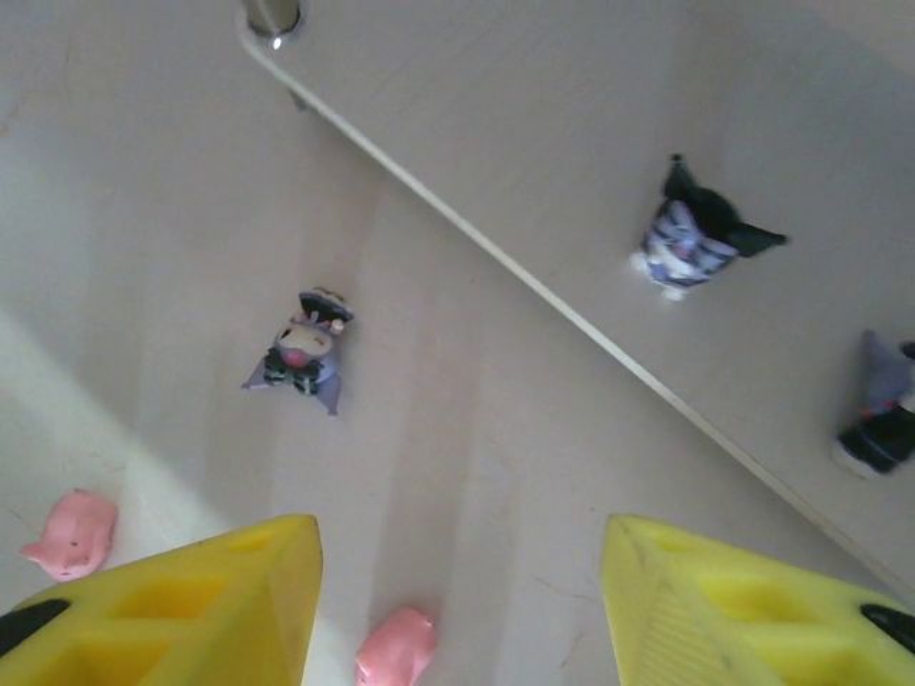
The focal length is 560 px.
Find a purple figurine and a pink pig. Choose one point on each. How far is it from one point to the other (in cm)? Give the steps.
Purple figurine: at (878, 442), depth ≈ 22.5 cm
Pink pig: at (75, 543), depth ≈ 28.5 cm
Difference in the image plane ≈ 37.2 cm
Depth difference = 28.5 - 22.5 = 6.0 cm
Distance = √(difference in the image plane² + depth difference²) = √(37.2² + 6.0²) = 37.7 cm
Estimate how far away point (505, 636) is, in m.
0.293
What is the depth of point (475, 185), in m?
0.269
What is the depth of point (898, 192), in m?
0.264
